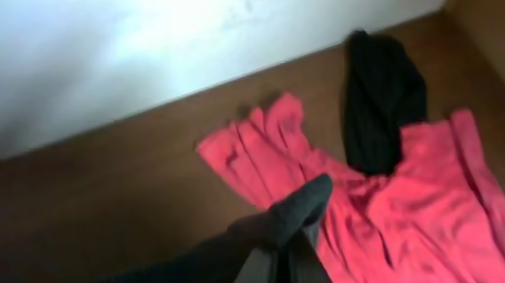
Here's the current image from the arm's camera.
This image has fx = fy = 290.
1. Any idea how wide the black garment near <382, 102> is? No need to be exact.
6 inches.
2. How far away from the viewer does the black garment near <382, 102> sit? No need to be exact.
20 inches.
